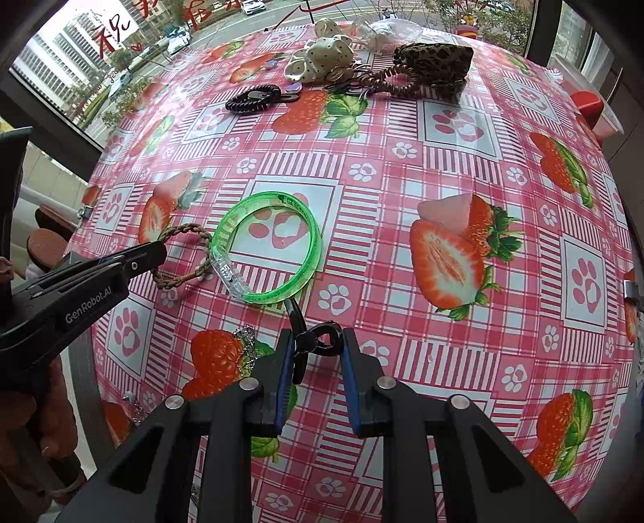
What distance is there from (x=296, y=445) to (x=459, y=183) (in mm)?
212

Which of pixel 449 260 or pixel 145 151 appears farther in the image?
pixel 145 151

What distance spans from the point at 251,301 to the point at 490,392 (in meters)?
0.161

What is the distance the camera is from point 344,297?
0.148 meters

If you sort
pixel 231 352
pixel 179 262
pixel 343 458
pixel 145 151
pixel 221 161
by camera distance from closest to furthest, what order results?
pixel 343 458 < pixel 231 352 < pixel 179 262 < pixel 221 161 < pixel 145 151

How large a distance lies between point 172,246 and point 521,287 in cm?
27.2

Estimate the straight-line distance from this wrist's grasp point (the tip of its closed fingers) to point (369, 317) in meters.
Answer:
0.036

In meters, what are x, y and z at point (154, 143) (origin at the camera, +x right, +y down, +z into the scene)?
(-0.221, -0.181, 0.252)

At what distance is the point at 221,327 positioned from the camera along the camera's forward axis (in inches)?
6.31

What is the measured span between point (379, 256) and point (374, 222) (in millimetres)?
24

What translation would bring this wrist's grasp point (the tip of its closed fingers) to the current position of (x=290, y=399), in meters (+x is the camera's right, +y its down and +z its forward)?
(-0.016, 0.040, 0.009)

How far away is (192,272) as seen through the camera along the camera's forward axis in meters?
0.172

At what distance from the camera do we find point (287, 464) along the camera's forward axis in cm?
12.6

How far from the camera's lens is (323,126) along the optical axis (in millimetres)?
190

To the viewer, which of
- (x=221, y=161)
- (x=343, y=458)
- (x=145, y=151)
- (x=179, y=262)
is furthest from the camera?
(x=145, y=151)

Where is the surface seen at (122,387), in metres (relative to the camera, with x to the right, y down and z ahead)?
(-0.187, 0.109, 0.167)

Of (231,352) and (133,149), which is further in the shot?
(133,149)

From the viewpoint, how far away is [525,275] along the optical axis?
12.3cm

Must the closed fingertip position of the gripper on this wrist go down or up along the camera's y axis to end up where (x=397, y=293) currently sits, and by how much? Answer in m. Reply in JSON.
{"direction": "up", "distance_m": 0.026}

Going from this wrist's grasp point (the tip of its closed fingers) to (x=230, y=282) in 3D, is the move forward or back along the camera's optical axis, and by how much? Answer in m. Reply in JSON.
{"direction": "forward", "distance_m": 0.022}

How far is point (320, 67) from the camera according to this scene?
0.197 m

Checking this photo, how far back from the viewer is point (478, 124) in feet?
0.527

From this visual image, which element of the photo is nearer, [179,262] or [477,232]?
[477,232]

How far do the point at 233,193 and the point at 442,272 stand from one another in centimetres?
16.7

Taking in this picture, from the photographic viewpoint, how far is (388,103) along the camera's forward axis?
185 millimetres

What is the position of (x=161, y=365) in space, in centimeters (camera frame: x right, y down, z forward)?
(-12.5, 7.4, 16.4)

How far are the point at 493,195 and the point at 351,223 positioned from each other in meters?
0.114
